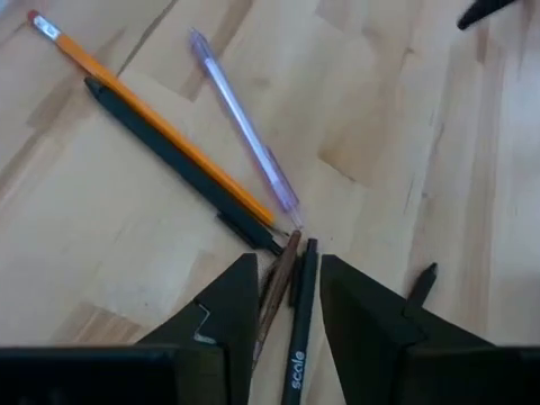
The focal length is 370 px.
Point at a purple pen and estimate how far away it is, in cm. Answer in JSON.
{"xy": [248, 133], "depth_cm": 23.6}
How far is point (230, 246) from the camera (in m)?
0.22
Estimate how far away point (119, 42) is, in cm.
23.0
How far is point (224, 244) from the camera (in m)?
0.22
